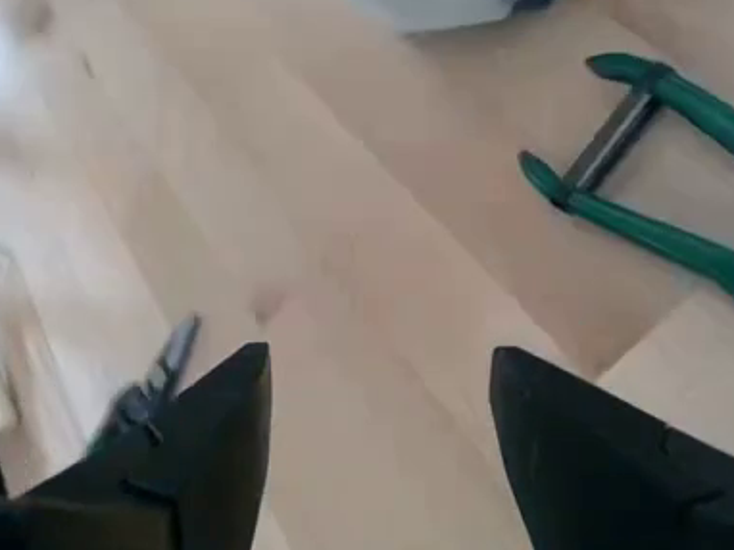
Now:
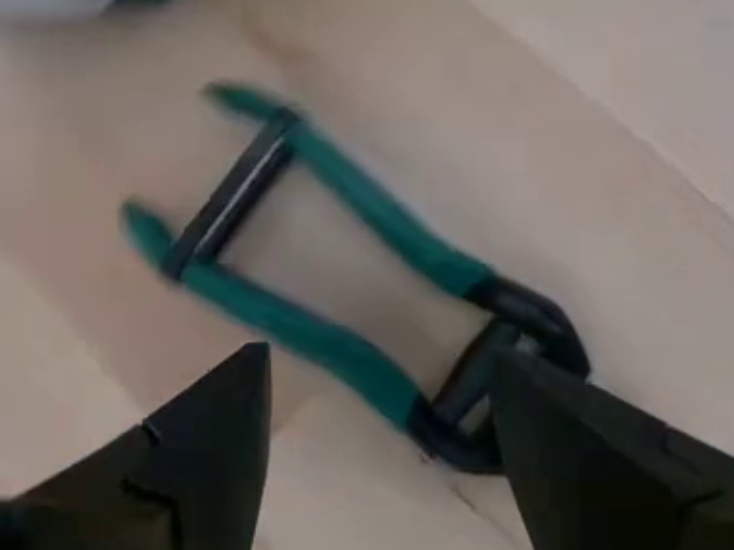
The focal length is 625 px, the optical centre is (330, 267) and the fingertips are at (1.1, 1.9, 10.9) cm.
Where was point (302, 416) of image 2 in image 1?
[678, 313]
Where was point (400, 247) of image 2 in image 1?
out of view
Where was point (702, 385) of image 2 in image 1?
out of view
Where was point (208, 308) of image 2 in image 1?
[592, 231]
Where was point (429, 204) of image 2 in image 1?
out of view
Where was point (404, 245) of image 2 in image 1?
out of view
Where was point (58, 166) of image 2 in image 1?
[464, 135]
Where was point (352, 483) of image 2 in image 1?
[723, 372]
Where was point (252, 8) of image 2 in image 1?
out of view
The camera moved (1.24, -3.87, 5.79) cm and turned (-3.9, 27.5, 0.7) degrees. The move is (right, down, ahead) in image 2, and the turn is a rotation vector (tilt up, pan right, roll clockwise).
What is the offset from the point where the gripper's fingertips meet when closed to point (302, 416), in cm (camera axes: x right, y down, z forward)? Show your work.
Match in image 1: (678, 313)
Lens distortion: small
With the camera's turn undone = (678, 313) rotated by (3.9, -27.5, -0.7) degrees = (347, 264)
Parallax in y = 264 − 416 = -152 px
Pixels from centre = 264 − 267 = -3 px
Depth = (focal length × move down − pixels from centre × move ahead) ÷ parallax = (625 × (-3.87) − (-3) × 5.79) ÷ (-152) = (-2418.75 − (-17.37)) ÷ (-152) = -2401.38 ÷ (-152) = 15.8 cm
Right of the camera = (x − centre x) × depth ÷ focal length = (302 − 330) × 15.8 ÷ 625 = -0.7 cm
Down from the camera = (y − centre y) × depth ÷ focal length = (416 − 267) × 15.8 ÷ 625 = 3.8 cm
From the fingertips = (right, down, depth) − fingertips = (-0.7, 3.8, 15.8) − (1.1, 1.9, 10.9) = (-1.8, 1.9, 4.9) cm
Between the fingers? no
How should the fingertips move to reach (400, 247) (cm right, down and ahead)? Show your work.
Match in image 1: out of view, so can't triangulate
Depth by eye ≈ 15.8 cm
Right of the camera = (x − centre x) × depth ÷ focal length = (400 − 330) × 15.8 ÷ 625 = 1.8 cm
Down from the camera = (y − centre y) × depth ÷ focal length = (247 − 267) × 15.8 ÷ 625 = -0.5 cm
From the fingertips = (right, down, depth) − fingertips = (1.8, -0.5, 15.8) − (1.1, 1.9, 10.9) = (0.7, -2.4, 4.9) cm
Between the fingers? no
